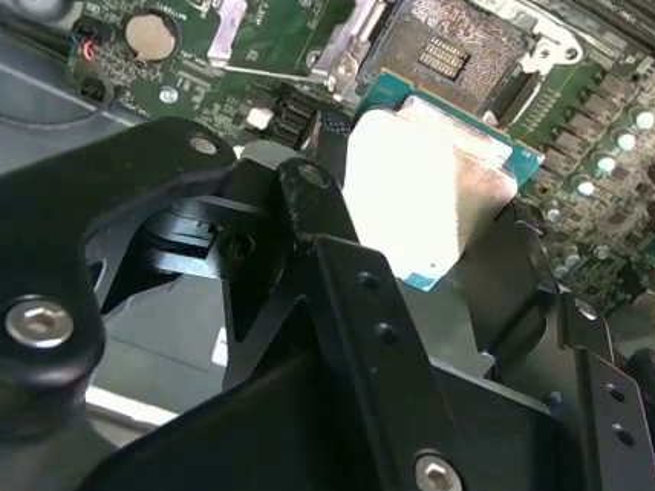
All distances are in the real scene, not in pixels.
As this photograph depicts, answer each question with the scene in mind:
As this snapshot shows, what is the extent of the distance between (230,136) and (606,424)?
23.3cm

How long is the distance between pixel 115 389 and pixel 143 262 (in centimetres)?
8.3

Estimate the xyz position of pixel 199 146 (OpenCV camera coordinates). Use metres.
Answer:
(-0.021, -0.017, 0.104)

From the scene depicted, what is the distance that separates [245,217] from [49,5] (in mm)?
223

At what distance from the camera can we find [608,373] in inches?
3.71

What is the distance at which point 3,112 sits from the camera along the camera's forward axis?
0.810 feet

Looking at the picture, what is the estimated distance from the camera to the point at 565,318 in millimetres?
110

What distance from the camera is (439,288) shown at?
304mm

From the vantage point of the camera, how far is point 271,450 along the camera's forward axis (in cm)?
6.7

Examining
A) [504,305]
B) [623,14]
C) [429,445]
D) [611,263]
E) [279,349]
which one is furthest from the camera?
[611,263]

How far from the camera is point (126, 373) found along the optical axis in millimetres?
181

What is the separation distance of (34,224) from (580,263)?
29.4 centimetres

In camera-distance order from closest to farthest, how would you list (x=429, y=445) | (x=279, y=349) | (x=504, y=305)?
(x=429, y=445) < (x=279, y=349) < (x=504, y=305)

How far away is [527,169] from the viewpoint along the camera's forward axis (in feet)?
0.459

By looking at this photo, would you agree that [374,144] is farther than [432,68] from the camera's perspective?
No

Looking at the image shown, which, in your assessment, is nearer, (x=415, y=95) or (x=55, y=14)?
(x=415, y=95)

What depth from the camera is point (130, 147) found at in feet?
0.312

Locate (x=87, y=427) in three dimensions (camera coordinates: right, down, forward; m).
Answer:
(-0.025, 0.019, 0.065)

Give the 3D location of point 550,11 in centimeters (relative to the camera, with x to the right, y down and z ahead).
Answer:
(9.1, -9.6, 23.8)

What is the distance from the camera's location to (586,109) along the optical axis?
0.259 metres

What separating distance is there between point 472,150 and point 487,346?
4.4 centimetres

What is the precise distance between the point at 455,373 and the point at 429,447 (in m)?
0.025

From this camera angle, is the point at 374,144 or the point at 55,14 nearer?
the point at 374,144
